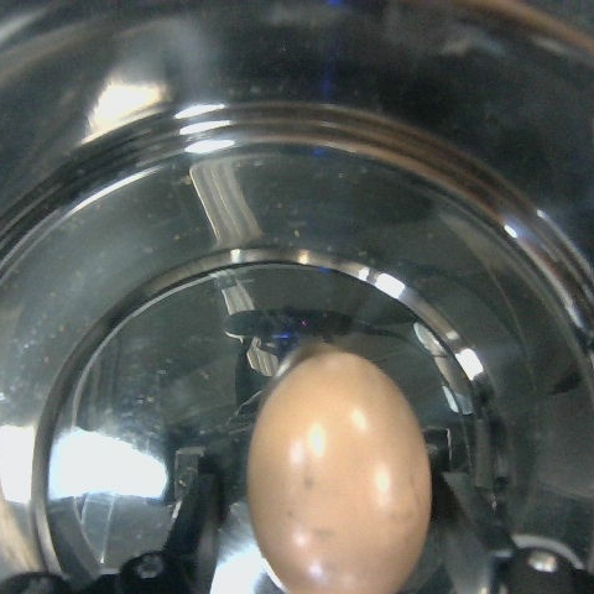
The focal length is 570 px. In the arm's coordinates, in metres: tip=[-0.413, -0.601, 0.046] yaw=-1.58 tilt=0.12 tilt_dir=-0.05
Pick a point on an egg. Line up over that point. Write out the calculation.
Egg: pixel (340, 477)
Going straight down, the gripper lands at: (327, 504)
Gap right in the picture ≈ 0.002 m
Gap up in the picture ≈ 0.015 m
Picture right, in the arm's axes = (cos(yaw), sin(yaw)) = (cos(-1.58), sin(-1.58)) = (-0.009, -1.000)
Picture up, in the arm's axes = (-sin(yaw), cos(yaw)) = (1.000, -0.009)
Move = gap right * picture right + gap up * picture up = 0.002 * (-0.009, -1.000) + 0.015 * (1.000, -0.009) = (0.015, -0.002) m
Goal = tip + move = (-0.413, -0.601) + (0.015, -0.002) = (-0.398, -0.603) m
Length of the move = sqrt(0.015^2 + (-0.002)^2) = 0.015 m
Lined up to begin with (within 0.02 m)? 0.015 < 0.02, so yes
